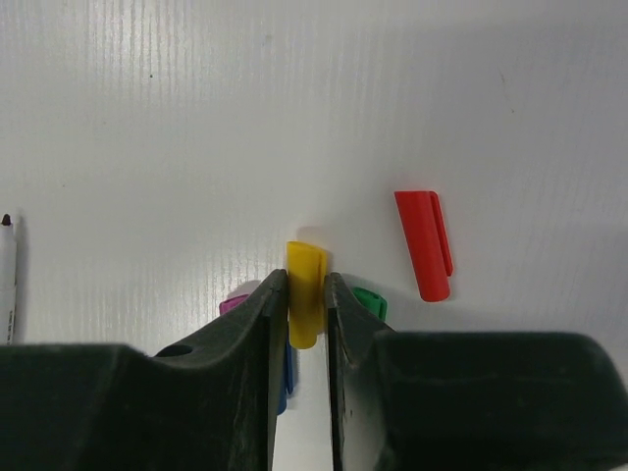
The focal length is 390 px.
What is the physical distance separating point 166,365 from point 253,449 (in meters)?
0.047

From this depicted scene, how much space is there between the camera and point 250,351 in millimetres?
76

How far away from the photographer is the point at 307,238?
0.148 metres

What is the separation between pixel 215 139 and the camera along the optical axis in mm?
145

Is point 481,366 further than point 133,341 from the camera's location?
No

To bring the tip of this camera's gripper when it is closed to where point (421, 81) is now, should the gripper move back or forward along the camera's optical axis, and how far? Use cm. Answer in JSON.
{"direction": "back", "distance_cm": 1.8}

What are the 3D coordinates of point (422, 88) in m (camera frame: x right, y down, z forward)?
(0.035, -0.049, 0.132)

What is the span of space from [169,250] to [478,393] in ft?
0.483

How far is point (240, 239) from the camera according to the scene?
15.2cm

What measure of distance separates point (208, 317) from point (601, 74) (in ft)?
0.549

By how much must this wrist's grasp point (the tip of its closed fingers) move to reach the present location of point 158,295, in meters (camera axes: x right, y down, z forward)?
(-0.066, 0.010, 0.013)

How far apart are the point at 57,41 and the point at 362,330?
0.157 meters

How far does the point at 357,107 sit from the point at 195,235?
0.262 ft

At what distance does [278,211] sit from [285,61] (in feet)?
0.177

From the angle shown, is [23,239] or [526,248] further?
[23,239]

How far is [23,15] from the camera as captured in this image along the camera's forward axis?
146 mm

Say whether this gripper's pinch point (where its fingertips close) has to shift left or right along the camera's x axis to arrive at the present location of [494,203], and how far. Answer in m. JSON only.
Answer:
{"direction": "right", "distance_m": 0.064}

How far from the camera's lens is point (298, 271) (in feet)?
0.473

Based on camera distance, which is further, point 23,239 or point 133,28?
point 23,239

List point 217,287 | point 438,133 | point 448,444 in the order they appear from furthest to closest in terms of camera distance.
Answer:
1. point 217,287
2. point 438,133
3. point 448,444

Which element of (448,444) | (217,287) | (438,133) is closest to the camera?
(448,444)

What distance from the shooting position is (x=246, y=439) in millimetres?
70

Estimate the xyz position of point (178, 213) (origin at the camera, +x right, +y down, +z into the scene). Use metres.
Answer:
(-0.057, -0.008, 0.154)

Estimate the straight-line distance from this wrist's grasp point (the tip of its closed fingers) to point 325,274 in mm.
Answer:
5

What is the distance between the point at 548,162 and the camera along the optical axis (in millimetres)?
131

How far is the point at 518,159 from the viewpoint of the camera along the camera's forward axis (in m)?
0.132

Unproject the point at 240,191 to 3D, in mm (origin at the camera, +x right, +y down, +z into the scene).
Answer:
(-31, -16, 148)
